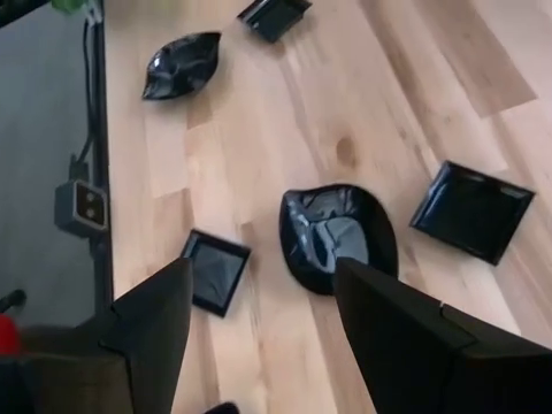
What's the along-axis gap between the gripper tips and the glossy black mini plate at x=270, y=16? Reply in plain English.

Only counting the approach direction, the glossy black mini plate at x=270, y=16 is forward of the fingertip plane by 14.4 inches.

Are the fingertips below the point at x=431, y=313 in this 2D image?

Nope.

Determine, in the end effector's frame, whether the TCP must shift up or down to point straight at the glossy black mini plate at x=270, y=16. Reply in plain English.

In the end effector's frame, pointing straight at the glossy black mini plate at x=270, y=16 requires the gripper to move up.

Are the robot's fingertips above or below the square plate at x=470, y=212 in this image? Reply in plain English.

In the image, the robot's fingertips are below the square plate at x=470, y=212.

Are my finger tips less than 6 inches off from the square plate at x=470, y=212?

Nope

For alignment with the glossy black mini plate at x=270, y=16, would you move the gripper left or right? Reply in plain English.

To center on the glossy black mini plate at x=270, y=16, the arm must translate right.

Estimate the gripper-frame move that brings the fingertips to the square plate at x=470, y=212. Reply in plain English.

In the tool frame, the offset from the fingertips to the square plate at x=470, y=212 is 6.5 inches right, 1.7 inches down and 6.3 inches forward.

